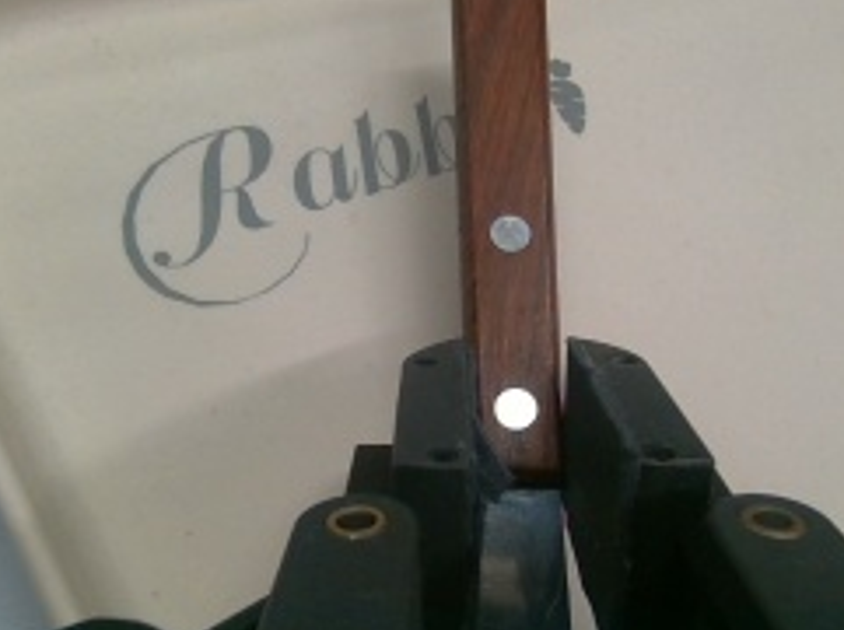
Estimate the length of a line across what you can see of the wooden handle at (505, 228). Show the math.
Physical span ~ 1.1 cm
Endpoints: (464, 230), (551, 227)
Apparent span = sqrt((551 - 464)**2 + (230 - 227)**2) = 87 px
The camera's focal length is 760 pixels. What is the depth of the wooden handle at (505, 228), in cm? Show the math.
Distance from the camera = focal length * physical span / apparent span = 760 * 1.1 / 87 = 9.6 cm
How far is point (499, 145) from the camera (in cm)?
10.0
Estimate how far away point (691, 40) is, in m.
0.182
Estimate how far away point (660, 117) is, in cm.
16.8
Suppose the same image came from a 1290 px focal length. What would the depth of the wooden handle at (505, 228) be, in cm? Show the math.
Distance from the camera = focal length * physical span / apparent span = 1290 * 1.1 / 87 = 16.3 cm
